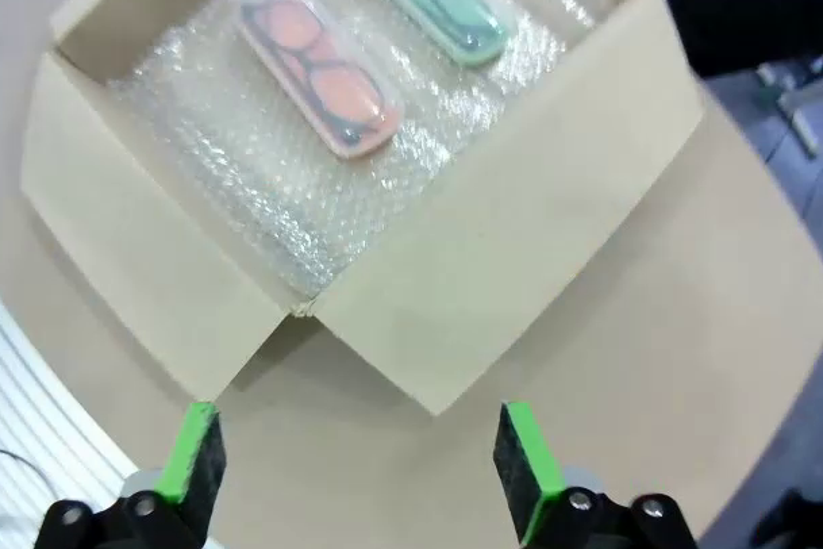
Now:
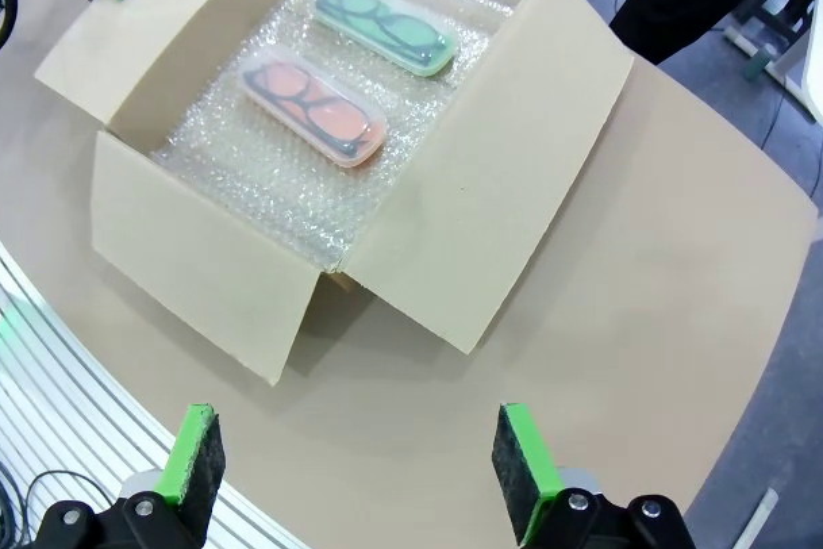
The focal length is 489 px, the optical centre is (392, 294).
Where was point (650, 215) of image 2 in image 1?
[700, 291]
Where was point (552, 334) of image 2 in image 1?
[581, 408]
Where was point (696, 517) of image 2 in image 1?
hidden
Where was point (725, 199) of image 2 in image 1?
[768, 283]
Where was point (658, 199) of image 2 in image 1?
[710, 274]
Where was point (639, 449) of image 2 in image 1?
hidden
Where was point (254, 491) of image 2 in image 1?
[232, 537]
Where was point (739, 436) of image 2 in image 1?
hidden
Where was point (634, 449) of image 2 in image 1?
hidden
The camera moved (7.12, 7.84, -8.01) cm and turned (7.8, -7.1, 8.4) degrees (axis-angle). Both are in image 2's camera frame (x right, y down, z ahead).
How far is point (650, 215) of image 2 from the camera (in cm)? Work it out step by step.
In image 1: (700, 291)
Lens distortion: too large to triangulate
Depth ~ 41.9 cm
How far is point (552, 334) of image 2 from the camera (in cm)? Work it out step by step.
In image 1: (581, 408)
Lens distortion: too large to triangulate
Depth ~ 41.1 cm
